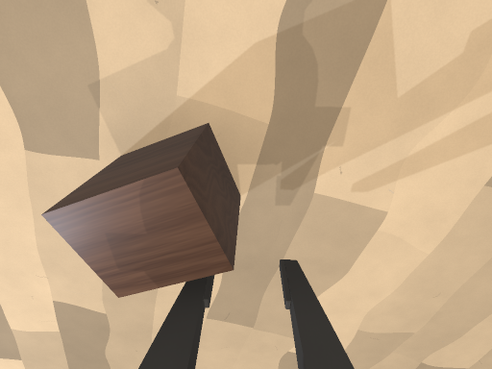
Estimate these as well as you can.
fingertip-to-block lateral offset:
3 cm left
L/R of the spot at [271, 65] w.r.t. gripper:
Right
sideways offset of the spot at [418, 6] from fingertips:
7 cm right
